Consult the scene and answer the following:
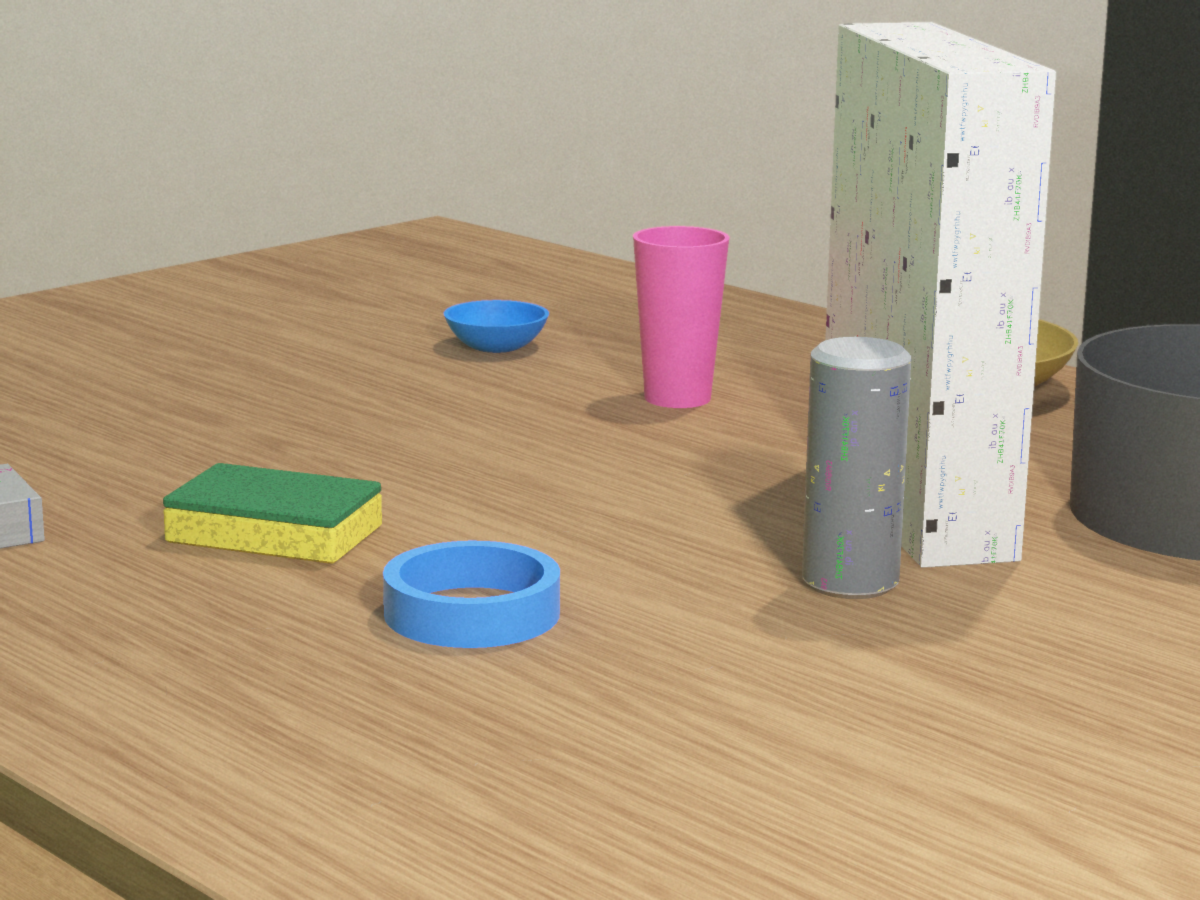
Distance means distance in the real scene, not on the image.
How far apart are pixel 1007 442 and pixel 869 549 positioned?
10.9 cm

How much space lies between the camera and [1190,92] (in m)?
2.594

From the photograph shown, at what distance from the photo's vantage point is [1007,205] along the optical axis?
123.7cm

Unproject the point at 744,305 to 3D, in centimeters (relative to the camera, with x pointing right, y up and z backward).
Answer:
(11.5, 11.5, -185.1)

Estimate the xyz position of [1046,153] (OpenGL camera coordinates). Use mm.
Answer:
(237, 158, -1232)

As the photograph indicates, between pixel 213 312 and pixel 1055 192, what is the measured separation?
9.944 feet

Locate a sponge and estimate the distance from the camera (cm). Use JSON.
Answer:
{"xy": [273, 512], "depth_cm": 129.0}

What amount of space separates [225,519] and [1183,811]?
1.837 feet

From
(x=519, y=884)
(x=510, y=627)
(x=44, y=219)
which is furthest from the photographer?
(x=44, y=219)

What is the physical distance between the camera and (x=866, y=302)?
136.3 cm

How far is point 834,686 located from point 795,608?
0.103m

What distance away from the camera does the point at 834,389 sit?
1212mm

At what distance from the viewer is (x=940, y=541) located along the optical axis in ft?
4.231

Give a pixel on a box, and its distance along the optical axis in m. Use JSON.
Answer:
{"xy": [945, 264], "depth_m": 1.240}

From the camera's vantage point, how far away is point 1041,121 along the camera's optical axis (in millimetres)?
1226

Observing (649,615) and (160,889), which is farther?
(649,615)

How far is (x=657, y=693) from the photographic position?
1126mm

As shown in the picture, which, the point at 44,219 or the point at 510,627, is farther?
the point at 44,219

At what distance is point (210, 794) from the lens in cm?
101.8
